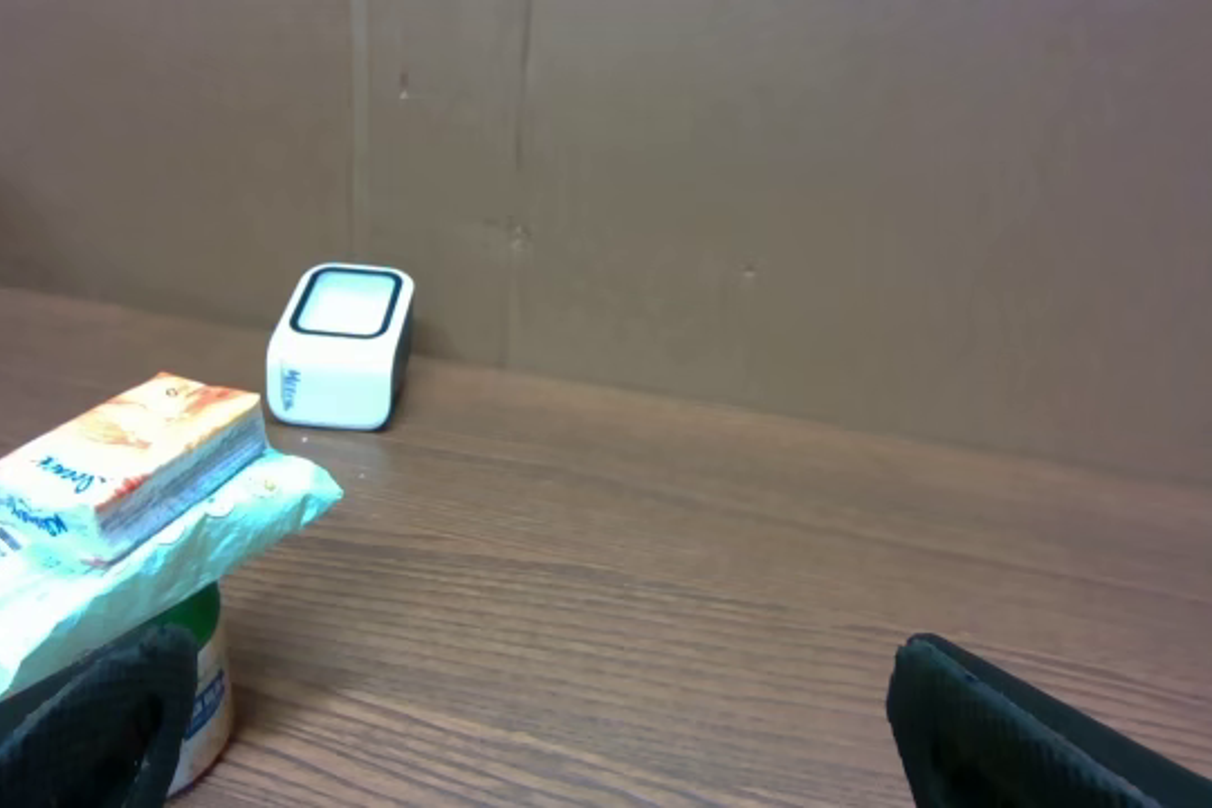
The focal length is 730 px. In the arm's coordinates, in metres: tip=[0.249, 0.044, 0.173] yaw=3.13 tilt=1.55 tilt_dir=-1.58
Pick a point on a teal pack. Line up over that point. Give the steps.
Teal pack: at (1, 609)
Where the gripper would land: below the image
Offset right in the image ≈ -0.149 m
Offset up in the image ≈ 0.087 m
Image right, in the arm's axes = (cos(yaw), sin(yaw)) = (cos(3.13), sin(3.13)) = (-1.000, 0.012)
Image up, in the arm's axes = (-sin(yaw), cos(yaw)) = (-0.012, -1.000)
Move = offset right * image right + offset up * image up = -0.149 * (-1.000, 0.012) + 0.087 * (-0.012, -1.000) = (0.148, -0.089) m
Target = tip + move = (0.249, 0.044) + (0.148, -0.089) = (0.397, -0.045) m
Length of the move = sqrt(0.148^2 + (-0.089)^2) = 0.173 m
Lined up already (within 0.02 m)? 0.173 >= 0.02, so no
